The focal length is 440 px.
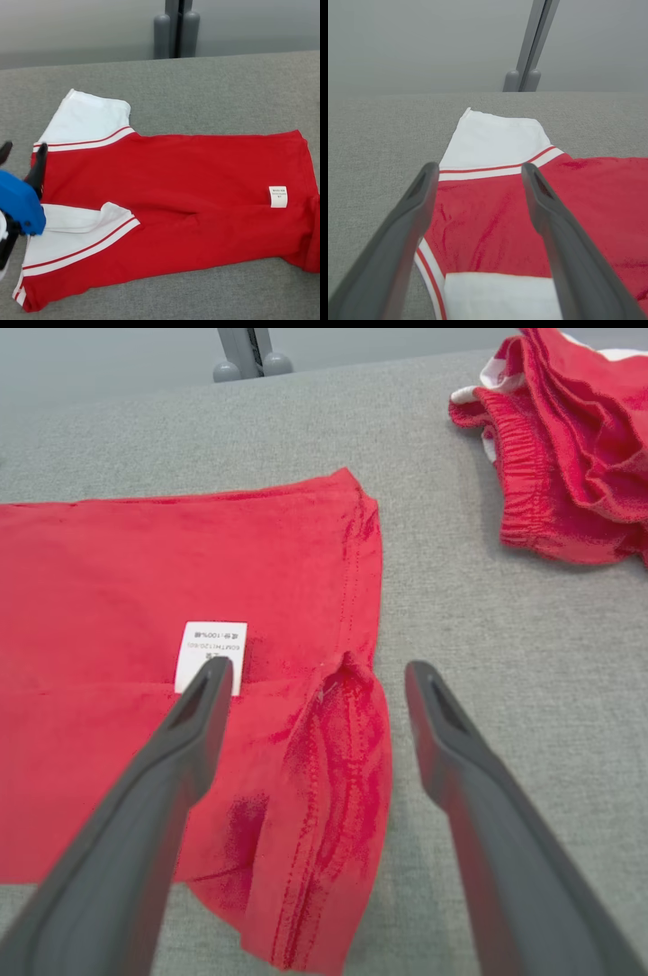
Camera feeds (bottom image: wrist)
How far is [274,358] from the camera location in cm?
58.8

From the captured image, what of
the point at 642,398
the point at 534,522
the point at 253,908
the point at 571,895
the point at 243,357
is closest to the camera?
the point at 571,895

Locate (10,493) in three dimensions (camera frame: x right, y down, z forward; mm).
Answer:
(-214, -109, 294)

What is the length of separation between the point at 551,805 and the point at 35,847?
19.2cm

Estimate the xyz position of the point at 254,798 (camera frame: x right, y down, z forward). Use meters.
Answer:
(-0.024, 0.051, 0.153)

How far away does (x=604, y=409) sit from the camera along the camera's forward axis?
165mm

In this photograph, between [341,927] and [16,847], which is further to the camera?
[16,847]

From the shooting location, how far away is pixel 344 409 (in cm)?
29.6

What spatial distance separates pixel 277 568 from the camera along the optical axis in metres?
0.22

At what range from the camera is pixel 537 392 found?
19.3 cm

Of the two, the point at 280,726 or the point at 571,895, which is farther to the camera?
the point at 280,726

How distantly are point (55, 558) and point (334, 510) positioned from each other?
15.6 cm

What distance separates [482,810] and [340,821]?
0.282 feet

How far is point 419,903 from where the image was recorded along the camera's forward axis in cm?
15.2

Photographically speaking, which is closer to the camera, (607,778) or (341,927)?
(341,927)

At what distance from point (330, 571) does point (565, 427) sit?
11.7 cm

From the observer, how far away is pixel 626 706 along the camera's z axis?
0.564 ft

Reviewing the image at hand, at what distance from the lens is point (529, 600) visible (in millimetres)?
198

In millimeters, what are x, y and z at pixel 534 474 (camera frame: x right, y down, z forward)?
(90, -76, 185)

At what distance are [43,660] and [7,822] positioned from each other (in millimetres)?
77

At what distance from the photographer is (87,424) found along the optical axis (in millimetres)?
338

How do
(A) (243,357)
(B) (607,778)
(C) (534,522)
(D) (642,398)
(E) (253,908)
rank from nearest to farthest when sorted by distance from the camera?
(E) (253,908)
(B) (607,778)
(C) (534,522)
(D) (642,398)
(A) (243,357)

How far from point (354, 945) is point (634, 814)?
109mm
